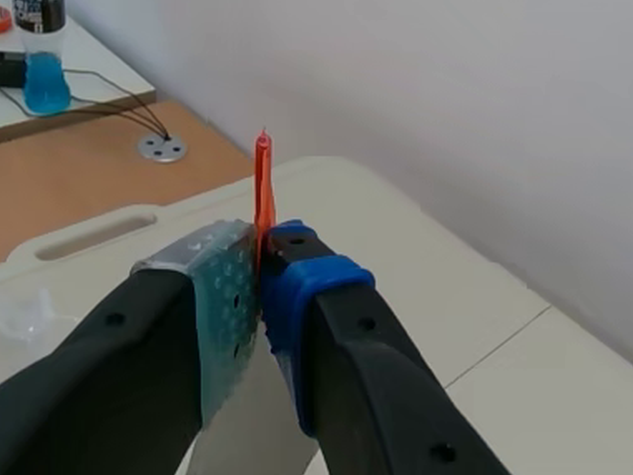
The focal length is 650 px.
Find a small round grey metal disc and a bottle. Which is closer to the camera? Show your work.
Small round grey metal disc: pixel (157, 148), depth ~ 101.3 cm
Bottle: pixel (39, 2), depth ~ 90.0 cm
Comparison: 90.0 < 101.3
Closer: bottle
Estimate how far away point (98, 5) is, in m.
1.207
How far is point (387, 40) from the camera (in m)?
0.761
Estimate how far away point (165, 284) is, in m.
0.098
